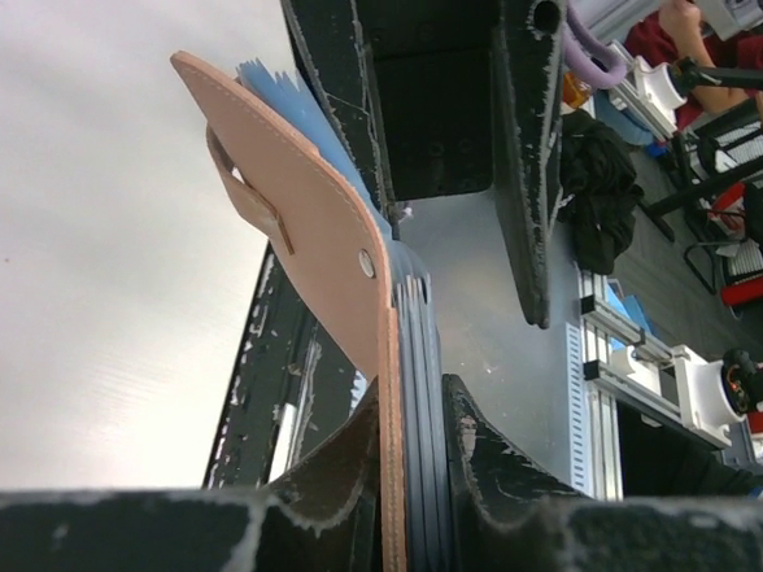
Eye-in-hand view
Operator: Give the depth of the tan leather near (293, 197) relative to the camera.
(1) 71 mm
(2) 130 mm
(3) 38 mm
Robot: 2
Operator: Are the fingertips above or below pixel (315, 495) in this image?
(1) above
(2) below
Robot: 1
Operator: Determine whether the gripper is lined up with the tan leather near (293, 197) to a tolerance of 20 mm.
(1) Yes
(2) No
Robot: 2
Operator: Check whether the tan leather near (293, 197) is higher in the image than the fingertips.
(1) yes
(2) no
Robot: 1
